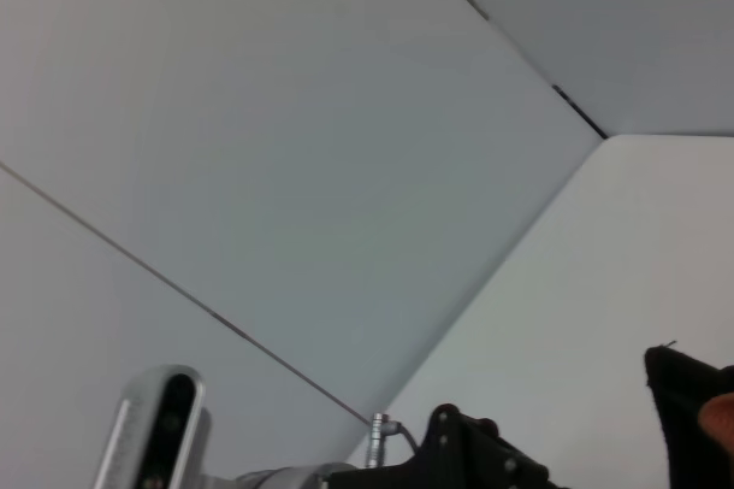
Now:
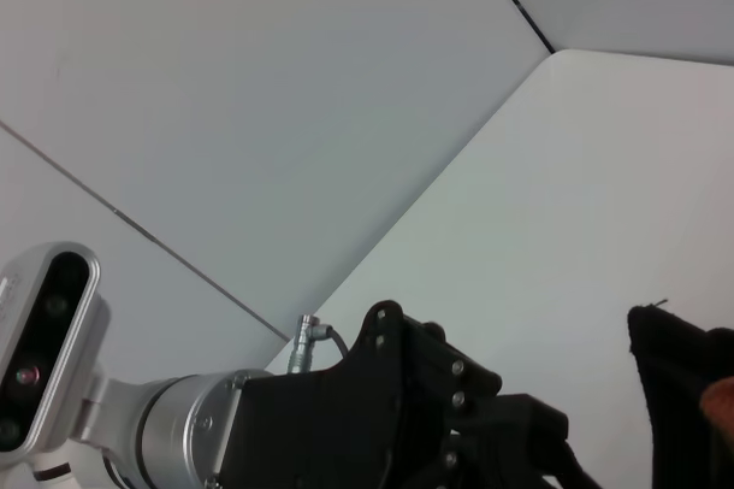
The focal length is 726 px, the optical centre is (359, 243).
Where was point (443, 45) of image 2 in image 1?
[498, 140]
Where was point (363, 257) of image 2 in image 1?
[439, 342]
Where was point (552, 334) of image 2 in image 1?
[621, 403]
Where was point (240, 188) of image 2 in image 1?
[319, 284]
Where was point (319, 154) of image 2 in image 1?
[390, 248]
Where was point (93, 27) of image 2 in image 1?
[187, 153]
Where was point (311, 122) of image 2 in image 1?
[380, 219]
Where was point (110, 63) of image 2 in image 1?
[202, 182]
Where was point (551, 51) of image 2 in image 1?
[604, 137]
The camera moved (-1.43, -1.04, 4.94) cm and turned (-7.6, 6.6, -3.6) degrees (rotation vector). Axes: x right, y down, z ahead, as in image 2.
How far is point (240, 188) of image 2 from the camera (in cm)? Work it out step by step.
Match in image 1: (319, 284)
Lens distortion: small
Corrected for the turn = (319, 284) rotated by (7.6, -6.6, 3.6) degrees = (235, 182)
Disparity in y = 182 - 188 = -6 px, too small to triangulate
Estimated depth ≈ 69.8 cm
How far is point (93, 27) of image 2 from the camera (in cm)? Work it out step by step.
Match in image 1: (187, 153)
Lens distortion: small
Corrected for the turn = (187, 153) rotated by (7.6, -6.6, 3.6) degrees = (99, 34)
Disparity in y = 34 - 27 = 7 px, too small to triangulate
Estimated depth ≈ 60.5 cm
